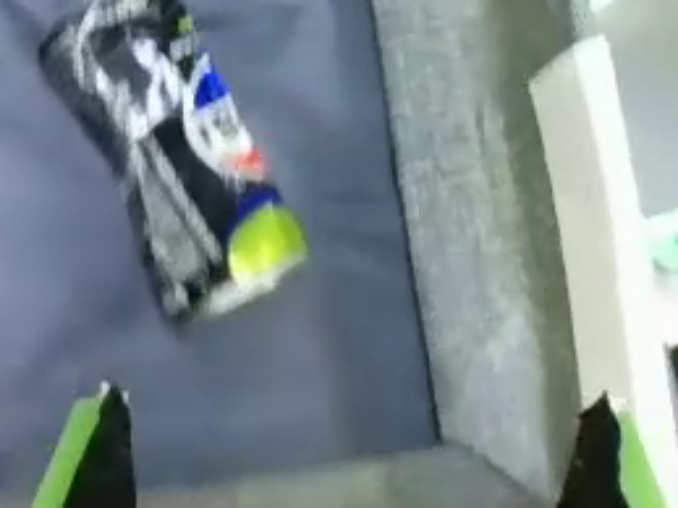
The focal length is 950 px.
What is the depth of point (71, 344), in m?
0.311
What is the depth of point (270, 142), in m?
0.342
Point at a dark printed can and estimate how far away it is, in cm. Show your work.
Pixel: (218, 236)
Opposite edges: (119, 173), (237, 115)
Size in pixels = √((237 - 119)² + (173 - 115)²) = 131 px
Physical size ≈ 4.1 cm
Depth = focal length · physical size / size in pixels = 950 · 4.1 / 131 = 29.7 cm
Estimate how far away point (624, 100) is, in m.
0.472
